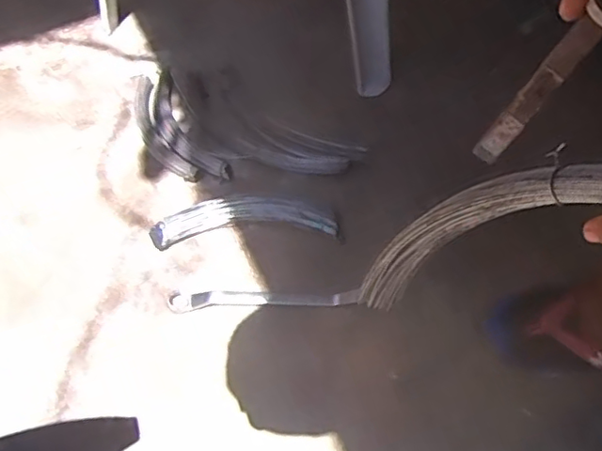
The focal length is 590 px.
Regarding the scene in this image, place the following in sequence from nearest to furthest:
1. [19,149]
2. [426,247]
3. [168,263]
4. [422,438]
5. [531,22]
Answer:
[426,247], [422,438], [168,263], [19,149], [531,22]

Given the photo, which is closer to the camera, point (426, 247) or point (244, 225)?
point (426, 247)

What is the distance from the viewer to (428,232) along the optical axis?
0.443 metres

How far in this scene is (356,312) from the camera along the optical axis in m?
0.699

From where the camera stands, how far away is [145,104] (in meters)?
0.908

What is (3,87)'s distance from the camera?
0.963 meters

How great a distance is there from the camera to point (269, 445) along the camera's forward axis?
62.0 cm

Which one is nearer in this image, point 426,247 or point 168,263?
point 426,247

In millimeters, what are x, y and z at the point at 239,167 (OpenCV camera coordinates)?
(-85, -80, 818)

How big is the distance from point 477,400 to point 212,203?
0.395 metres

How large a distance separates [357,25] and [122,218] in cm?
42.8

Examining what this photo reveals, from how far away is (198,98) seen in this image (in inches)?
35.76

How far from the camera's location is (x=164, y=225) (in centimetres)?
74.5

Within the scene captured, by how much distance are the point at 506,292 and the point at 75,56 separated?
77.8 centimetres

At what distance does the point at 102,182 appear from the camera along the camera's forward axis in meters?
0.831

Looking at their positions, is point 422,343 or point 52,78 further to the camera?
point 52,78

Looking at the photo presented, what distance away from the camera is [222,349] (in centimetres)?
67.8

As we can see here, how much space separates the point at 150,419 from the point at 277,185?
34.1 centimetres

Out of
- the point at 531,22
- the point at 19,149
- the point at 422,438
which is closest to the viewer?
the point at 422,438

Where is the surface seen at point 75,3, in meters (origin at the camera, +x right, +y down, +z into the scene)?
(-0.413, -0.408, 1.091)

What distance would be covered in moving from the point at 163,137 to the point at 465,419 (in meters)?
0.548

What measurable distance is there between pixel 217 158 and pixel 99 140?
0.687ft

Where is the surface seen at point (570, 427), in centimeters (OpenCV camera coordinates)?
(28.3, 21.2, 62.4)
